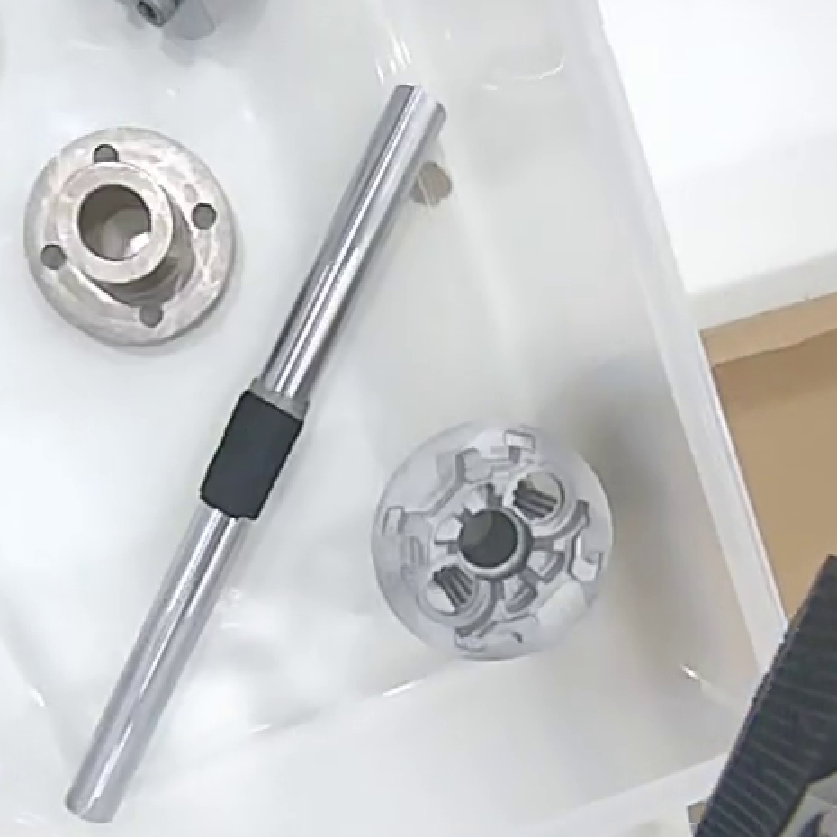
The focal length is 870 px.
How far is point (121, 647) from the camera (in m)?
0.27
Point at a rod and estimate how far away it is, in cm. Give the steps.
Location: (287, 377)
Opposite edges: (84, 818), (420, 89)
Span in the image = sqrt((420 - 84)^2 + (818 - 89)^2) = 803 px
True span ≈ 23.6 cm
Distance from the camera = focal length * true span / span in the image = 870 * 23.6 / 803 = 25.6 cm
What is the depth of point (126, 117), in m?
0.24
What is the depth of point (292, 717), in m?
0.27
